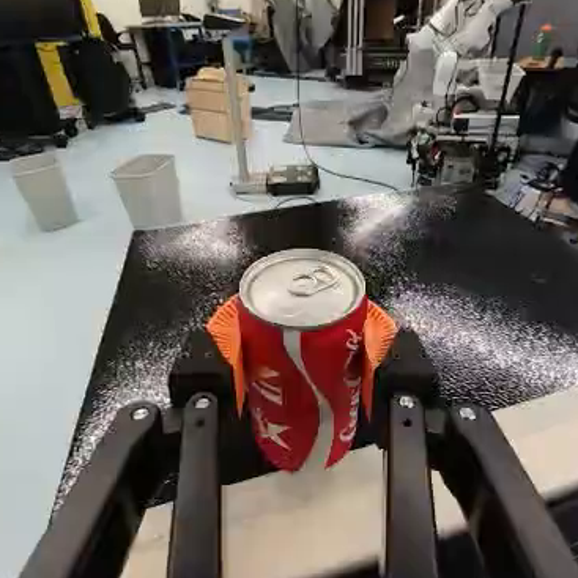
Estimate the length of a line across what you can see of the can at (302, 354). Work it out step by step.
True size: about 11.2 cm
Edge pixels: (302, 249), (302, 466)
Apparent size = 466 - 249 = 217 px
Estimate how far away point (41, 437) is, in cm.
109.6
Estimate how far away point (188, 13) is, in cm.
669.9
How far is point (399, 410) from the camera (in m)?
0.123
